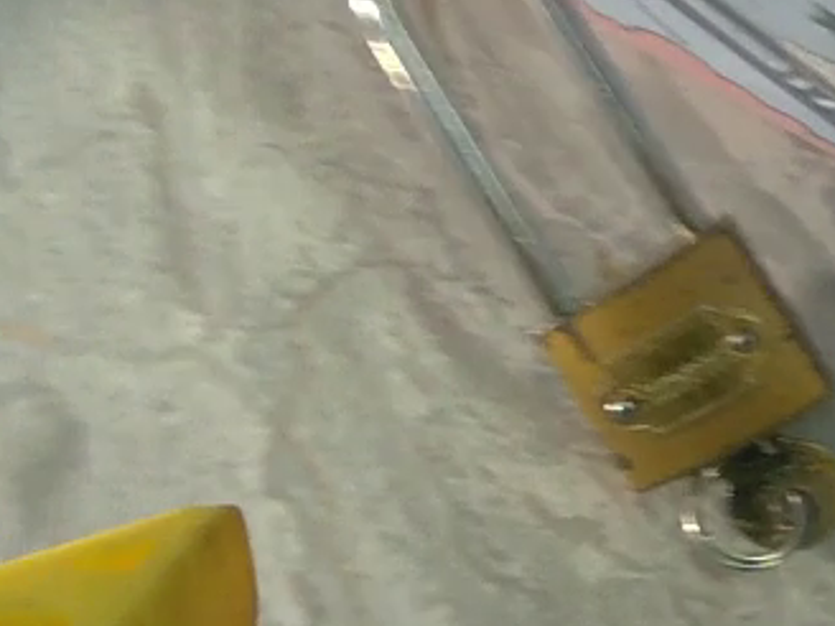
(1) What's the spacing between the jaw tips and the padlock at (691, 357)? Tell me briefly.
Solution: The gap is 3.7 cm.
(2) What's the distance from the claw tips to the key at (759, 505)? Tell me briefly.
Solution: 4.8 cm away.
